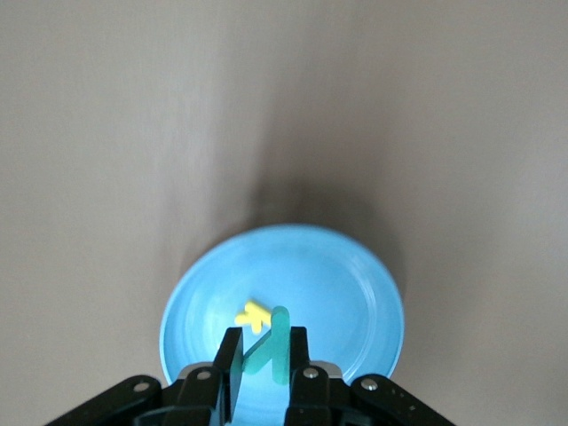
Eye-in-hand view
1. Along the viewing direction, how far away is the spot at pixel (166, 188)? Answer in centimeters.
26.2 centimeters
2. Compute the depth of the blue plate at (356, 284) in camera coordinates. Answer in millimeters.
284 millimeters
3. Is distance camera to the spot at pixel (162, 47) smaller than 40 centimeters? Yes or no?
Yes
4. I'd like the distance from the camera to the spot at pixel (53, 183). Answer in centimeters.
25.2 centimeters
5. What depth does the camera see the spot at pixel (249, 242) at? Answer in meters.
0.259 meters
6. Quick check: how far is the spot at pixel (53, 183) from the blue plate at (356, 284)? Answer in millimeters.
246 millimeters
